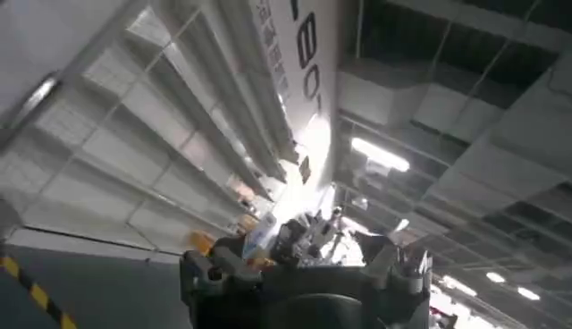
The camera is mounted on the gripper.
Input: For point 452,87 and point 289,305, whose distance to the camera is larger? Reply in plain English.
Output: Point 452,87 sits farther back.
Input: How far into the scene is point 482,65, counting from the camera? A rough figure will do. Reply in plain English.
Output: It's about 3.3 m away.
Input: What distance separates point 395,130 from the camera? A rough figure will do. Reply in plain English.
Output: Somewhere near 4.8 m.
